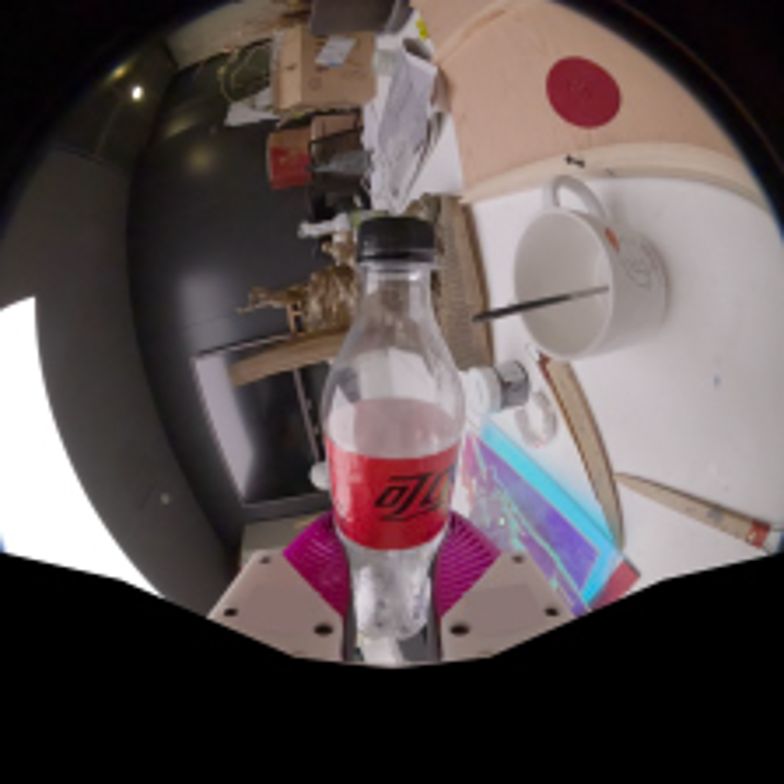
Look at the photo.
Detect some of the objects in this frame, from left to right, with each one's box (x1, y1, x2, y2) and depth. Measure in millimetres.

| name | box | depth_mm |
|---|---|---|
| brown figurine | [238, 196, 441, 332] | 533 |
| cardboard box | [266, 126, 312, 189] | 1515 |
| small white bottle | [462, 360, 528, 416] | 318 |
| white mug | [514, 175, 668, 360] | 166 |
| wooden stick | [539, 357, 626, 550] | 243 |

